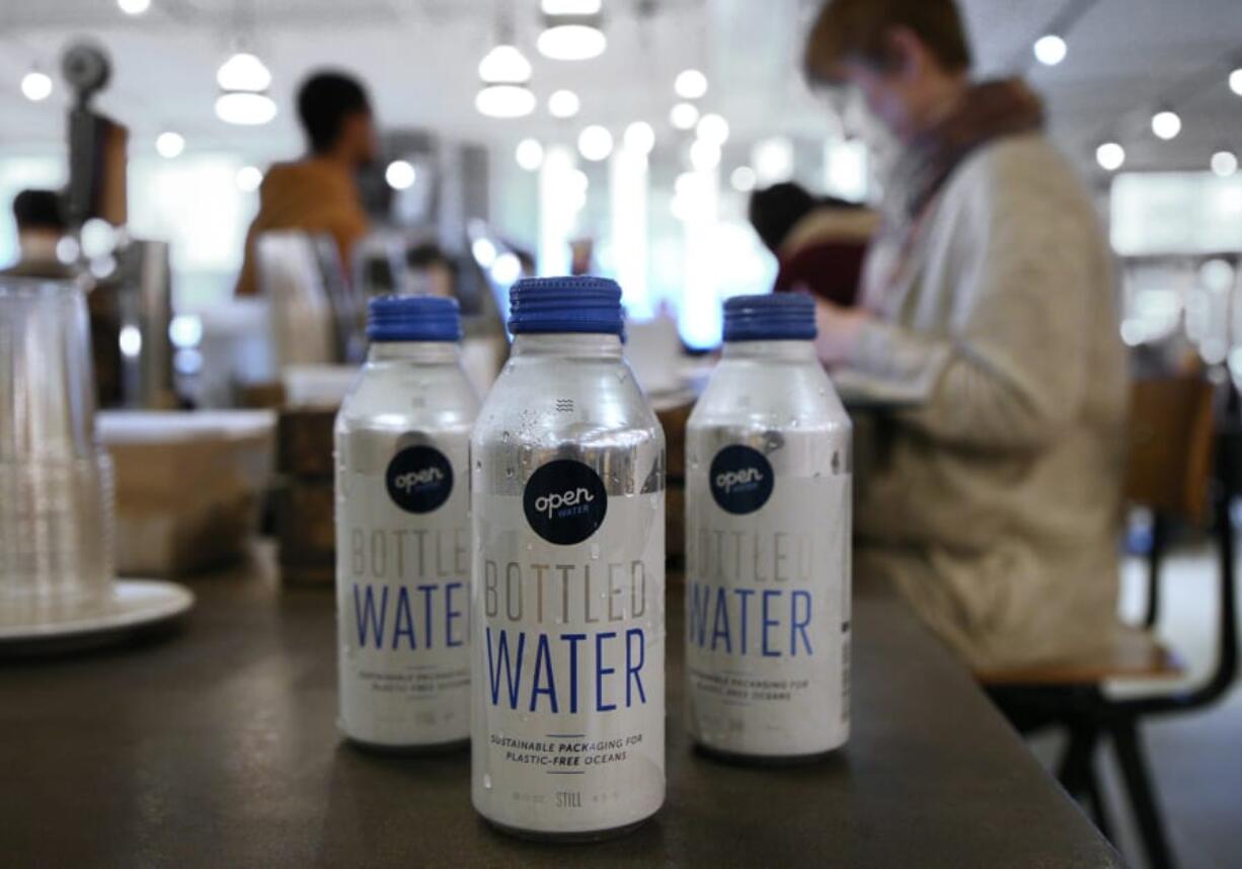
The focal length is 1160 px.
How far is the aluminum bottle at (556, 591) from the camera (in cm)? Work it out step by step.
Opposite edges: (570, 277), (566, 835)
Real span: about 24.4 cm
Apparent span = sqrt((570 - 566)^2 + (835 - 277)^2) = 558 px
Distance from the camera = focal length * real span / apparent span = 1160 * 24.4 / 558 = 50.7 cm
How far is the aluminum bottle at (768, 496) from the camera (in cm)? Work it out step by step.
Opposite edges: (768, 293), (768, 759)
Real span: about 24.8 cm
Apparent span = 759 - 293 = 466 px
Distance from the camera = focal length * real span / apparent span = 1160 * 24.8 / 466 = 61.7 cm
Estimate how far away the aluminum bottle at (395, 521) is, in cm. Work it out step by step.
Opposite edges: (409, 296), (395, 748)
Real span: about 24.6 cm
Apparent span = sqrt((409 - 395)^2 + (748 - 296)^2) = 452 px
Distance from the camera = focal length * real span / apparent span = 1160 * 24.6 / 452 = 63.1 cm
